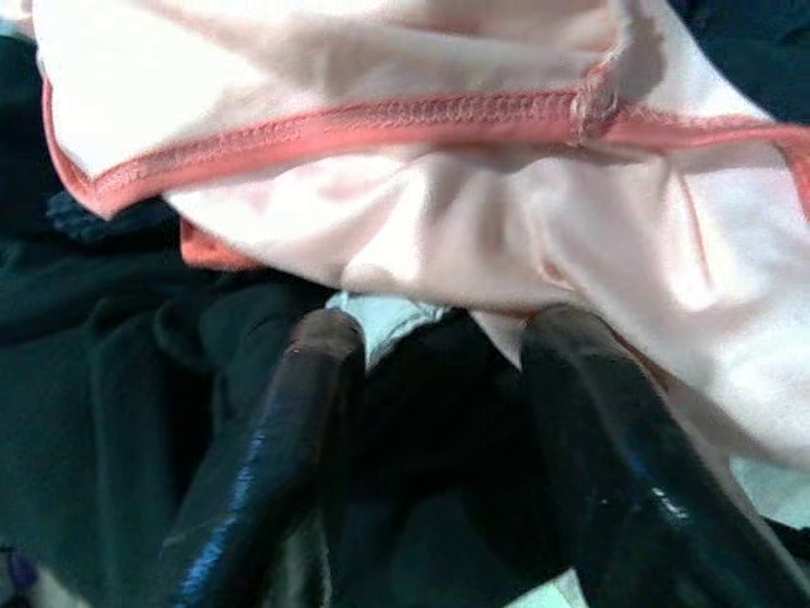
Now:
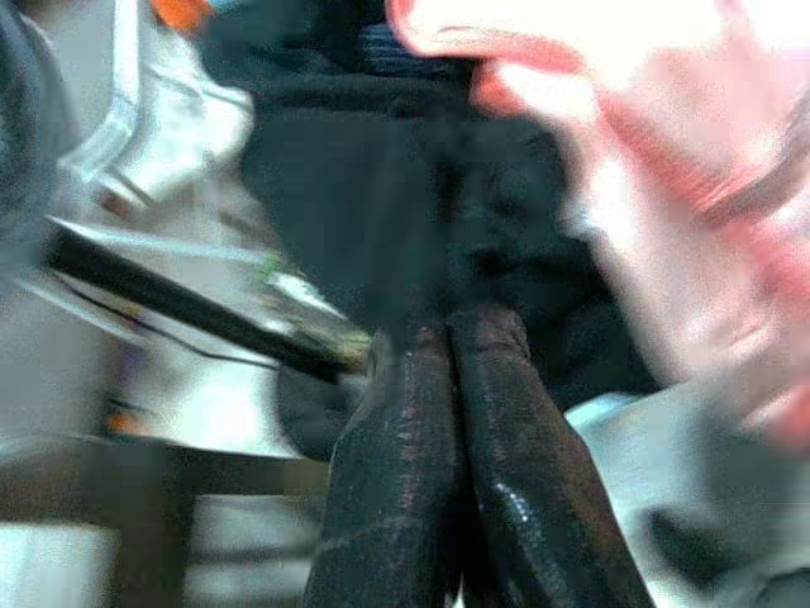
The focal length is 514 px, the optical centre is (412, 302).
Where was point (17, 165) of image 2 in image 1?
out of view
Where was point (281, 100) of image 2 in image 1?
out of view
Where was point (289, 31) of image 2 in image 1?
out of view
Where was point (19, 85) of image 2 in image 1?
out of view
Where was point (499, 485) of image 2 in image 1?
on the gripper
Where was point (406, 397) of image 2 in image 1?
on the gripper
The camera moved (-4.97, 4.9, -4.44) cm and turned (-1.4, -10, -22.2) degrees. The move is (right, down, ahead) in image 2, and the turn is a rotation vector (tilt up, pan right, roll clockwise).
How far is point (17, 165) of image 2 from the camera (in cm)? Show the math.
Match in image 1: out of view, so can't triangulate
Estimated depth ≈ 29.1 cm
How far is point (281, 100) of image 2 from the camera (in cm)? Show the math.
Match in image 1: out of view, so can't triangulate
Estimated depth ≈ 21.1 cm
